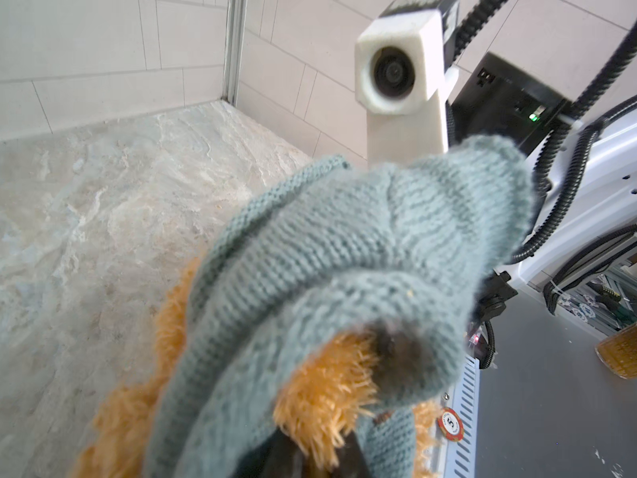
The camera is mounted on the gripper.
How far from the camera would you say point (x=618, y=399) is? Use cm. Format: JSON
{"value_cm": 51.8}
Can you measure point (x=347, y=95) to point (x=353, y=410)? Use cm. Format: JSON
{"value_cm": 74.7}
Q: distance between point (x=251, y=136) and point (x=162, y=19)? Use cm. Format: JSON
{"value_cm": 27.5}
